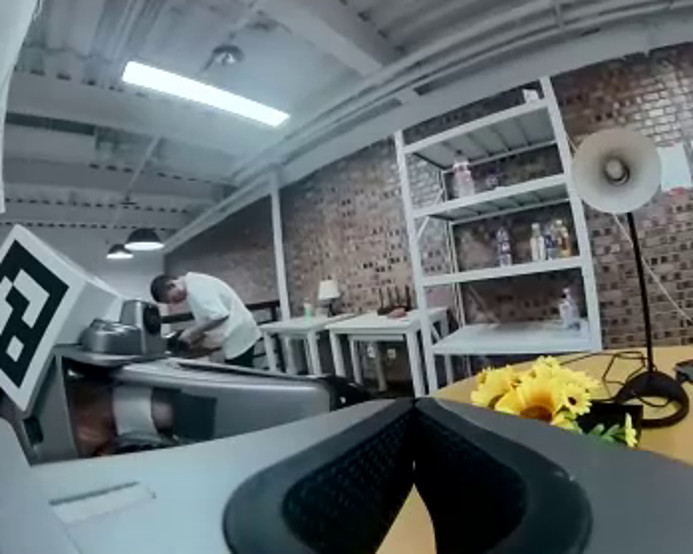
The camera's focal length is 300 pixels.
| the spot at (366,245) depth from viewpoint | 286.1 centimetres. |
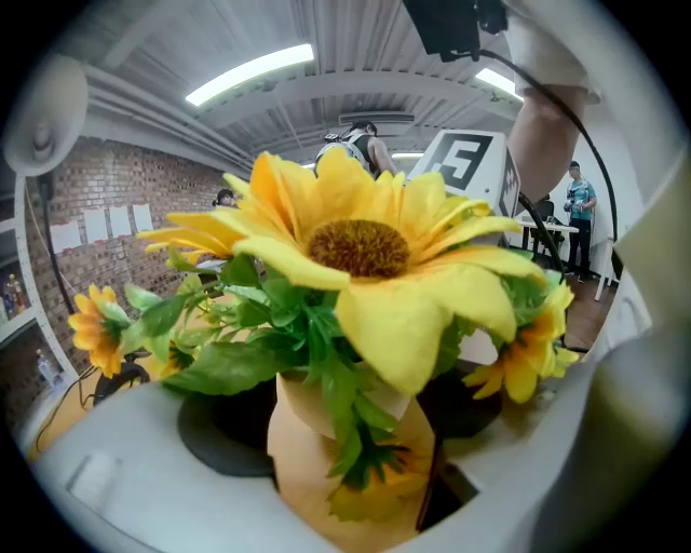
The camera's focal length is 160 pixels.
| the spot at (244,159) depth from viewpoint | 253.4 centimetres. |
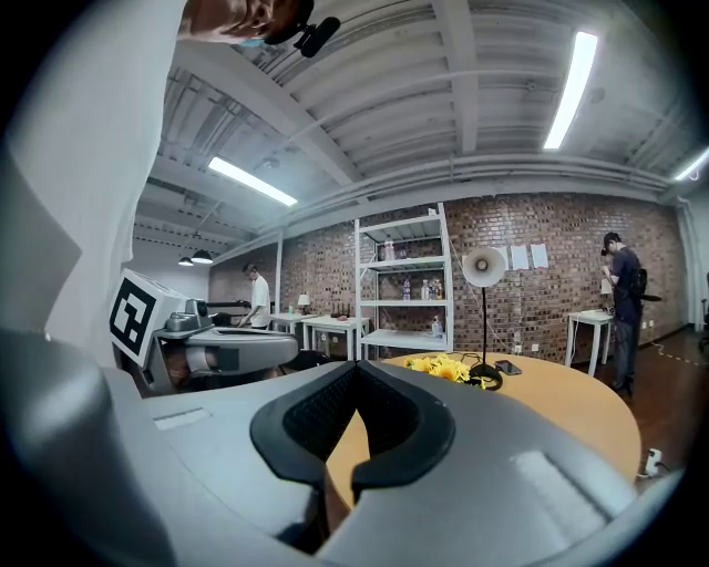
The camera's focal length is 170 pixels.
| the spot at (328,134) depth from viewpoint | 162.5 centimetres. |
